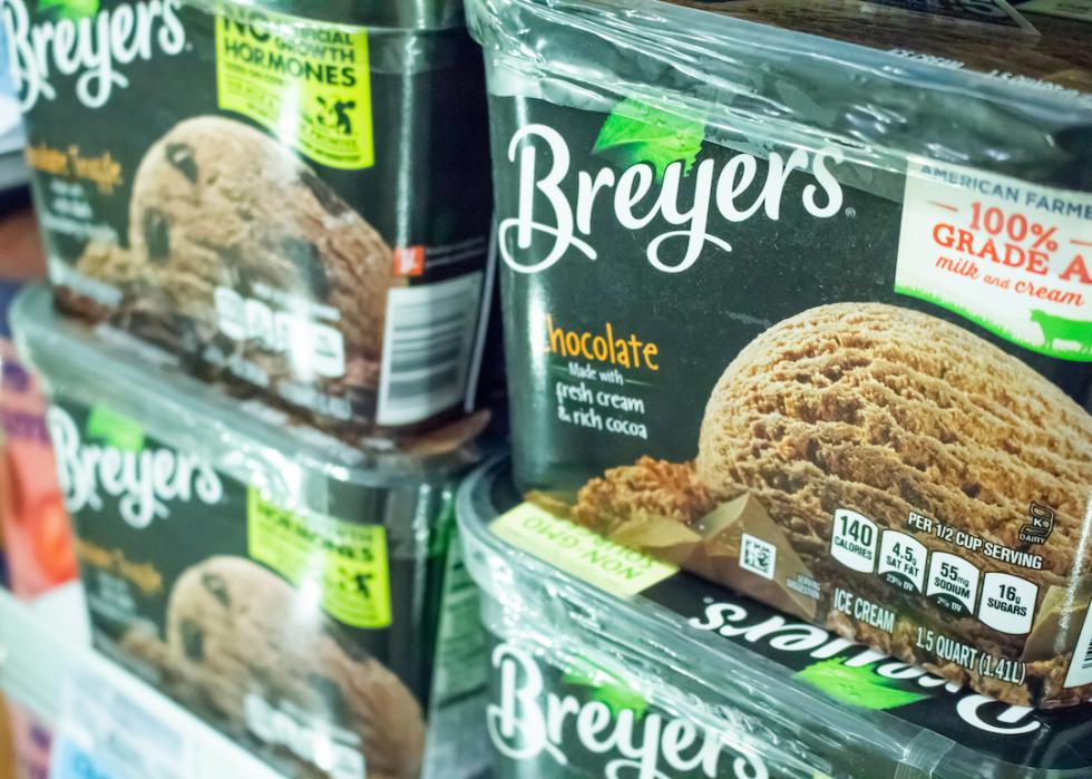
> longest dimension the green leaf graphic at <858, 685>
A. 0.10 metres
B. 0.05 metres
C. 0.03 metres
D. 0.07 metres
C
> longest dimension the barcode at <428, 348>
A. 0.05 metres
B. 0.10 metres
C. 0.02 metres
A
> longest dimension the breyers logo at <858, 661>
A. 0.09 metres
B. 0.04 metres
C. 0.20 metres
A
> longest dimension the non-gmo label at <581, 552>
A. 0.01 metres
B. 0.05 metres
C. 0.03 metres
B
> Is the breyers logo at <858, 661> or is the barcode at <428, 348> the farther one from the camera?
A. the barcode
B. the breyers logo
A
